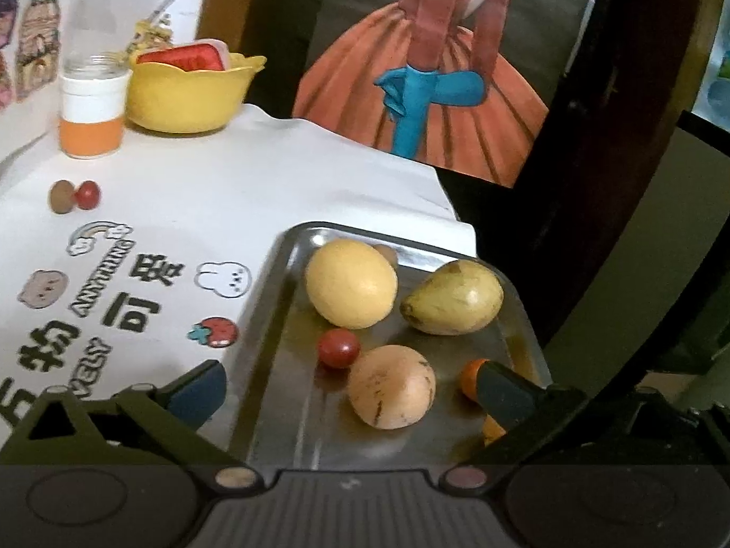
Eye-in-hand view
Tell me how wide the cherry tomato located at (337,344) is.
2.5 cm.
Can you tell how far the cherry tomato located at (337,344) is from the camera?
22.3 cm.
